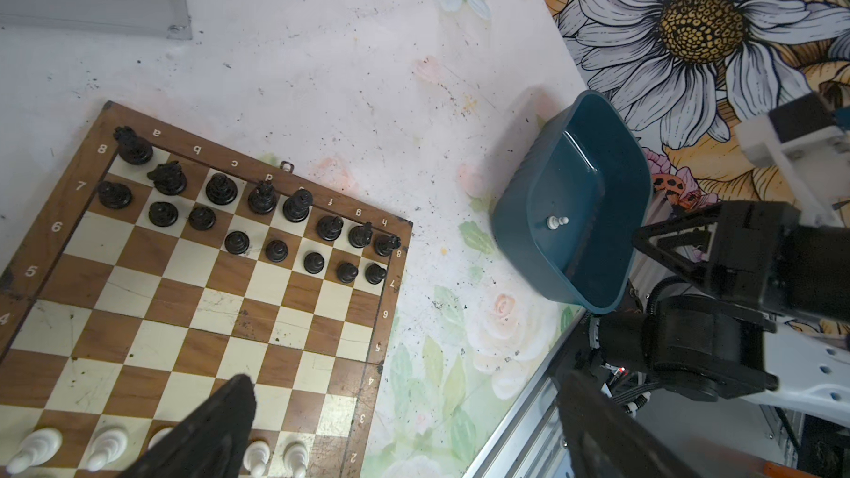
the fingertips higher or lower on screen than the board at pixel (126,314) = lower
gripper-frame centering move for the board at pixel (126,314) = left: 17.4 centimetres and down: 5.2 centimetres
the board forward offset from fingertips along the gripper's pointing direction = 8.9 centimetres
